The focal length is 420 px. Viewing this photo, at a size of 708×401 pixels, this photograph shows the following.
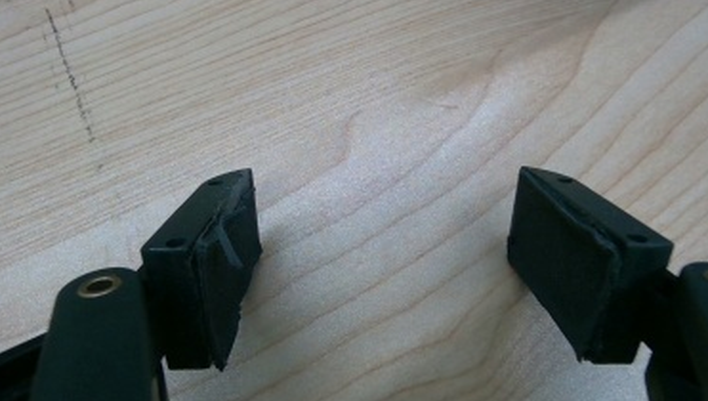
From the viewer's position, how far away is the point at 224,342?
7.7 cm

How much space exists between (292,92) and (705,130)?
12.6 centimetres

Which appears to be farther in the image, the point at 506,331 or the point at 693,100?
the point at 693,100

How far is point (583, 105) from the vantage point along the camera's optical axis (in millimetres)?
128

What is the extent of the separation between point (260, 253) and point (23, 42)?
0.379 ft

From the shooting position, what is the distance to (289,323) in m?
0.098

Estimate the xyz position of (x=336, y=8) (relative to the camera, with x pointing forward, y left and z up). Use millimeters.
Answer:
(148, 6, 68)

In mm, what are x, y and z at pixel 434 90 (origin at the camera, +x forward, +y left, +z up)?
(131, -25, 34)

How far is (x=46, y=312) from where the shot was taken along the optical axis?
10.0cm

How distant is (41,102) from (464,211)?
0.133m

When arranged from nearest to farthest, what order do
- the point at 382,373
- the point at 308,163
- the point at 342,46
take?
the point at 382,373 < the point at 308,163 < the point at 342,46

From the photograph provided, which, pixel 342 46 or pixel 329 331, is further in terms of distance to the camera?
pixel 342 46

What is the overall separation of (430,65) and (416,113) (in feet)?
0.066

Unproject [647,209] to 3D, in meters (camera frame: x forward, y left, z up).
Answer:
(0.111, -0.080, -0.002)

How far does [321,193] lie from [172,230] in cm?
4.9

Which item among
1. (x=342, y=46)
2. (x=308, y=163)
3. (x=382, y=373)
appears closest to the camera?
(x=382, y=373)

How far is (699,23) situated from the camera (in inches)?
5.65

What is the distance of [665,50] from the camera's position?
0.138 m

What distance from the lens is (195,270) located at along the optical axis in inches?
2.63

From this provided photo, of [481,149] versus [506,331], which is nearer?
[506,331]

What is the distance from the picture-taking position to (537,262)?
0.271ft

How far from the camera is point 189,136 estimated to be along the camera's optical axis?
0.404 feet

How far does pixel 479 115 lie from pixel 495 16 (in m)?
0.045
